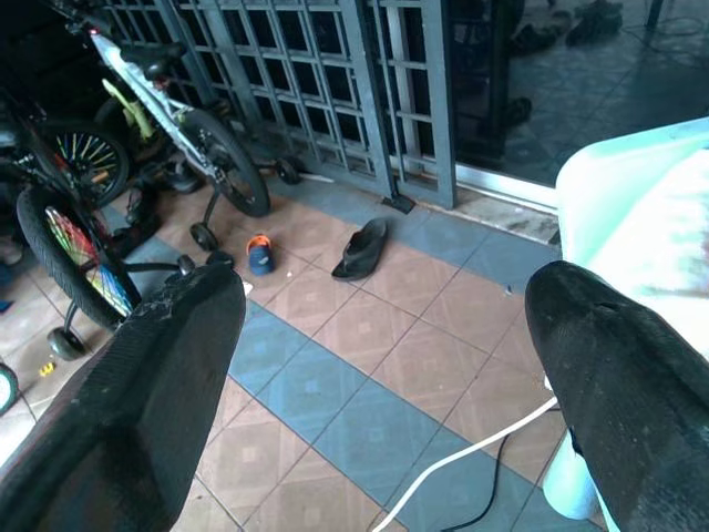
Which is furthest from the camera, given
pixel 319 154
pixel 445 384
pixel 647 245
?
pixel 319 154

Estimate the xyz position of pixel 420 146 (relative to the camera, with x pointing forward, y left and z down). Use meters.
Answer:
(1.249, -0.174, -0.329)

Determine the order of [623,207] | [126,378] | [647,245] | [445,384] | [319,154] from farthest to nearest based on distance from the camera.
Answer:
[319,154], [445,384], [623,207], [647,245], [126,378]

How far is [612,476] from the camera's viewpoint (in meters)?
0.073

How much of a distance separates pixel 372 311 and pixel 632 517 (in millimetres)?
1044

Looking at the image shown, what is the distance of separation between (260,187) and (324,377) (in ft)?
1.953

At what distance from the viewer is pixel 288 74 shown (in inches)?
52.27

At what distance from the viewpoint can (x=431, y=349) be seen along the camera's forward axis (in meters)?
1.006

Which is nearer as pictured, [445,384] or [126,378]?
[126,378]

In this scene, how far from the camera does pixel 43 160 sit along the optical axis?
1.160m

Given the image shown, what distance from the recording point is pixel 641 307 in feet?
0.248

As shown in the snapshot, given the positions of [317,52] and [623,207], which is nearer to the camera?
[623,207]

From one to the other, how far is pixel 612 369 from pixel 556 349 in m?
0.016

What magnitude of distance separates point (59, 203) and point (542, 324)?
4.343 feet

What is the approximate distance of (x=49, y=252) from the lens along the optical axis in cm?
95.5

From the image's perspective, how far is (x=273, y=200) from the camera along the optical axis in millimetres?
1521

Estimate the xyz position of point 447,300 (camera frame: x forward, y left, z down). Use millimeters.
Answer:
(1083, -215, 88)

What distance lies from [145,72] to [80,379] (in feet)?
4.555

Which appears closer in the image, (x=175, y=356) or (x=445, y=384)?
(x=175, y=356)

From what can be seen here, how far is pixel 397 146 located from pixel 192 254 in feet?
2.343

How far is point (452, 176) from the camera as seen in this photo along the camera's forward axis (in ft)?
3.894

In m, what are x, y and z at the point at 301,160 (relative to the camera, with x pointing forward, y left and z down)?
(1.540, 0.194, -0.360)

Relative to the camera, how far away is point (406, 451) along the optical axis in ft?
2.862
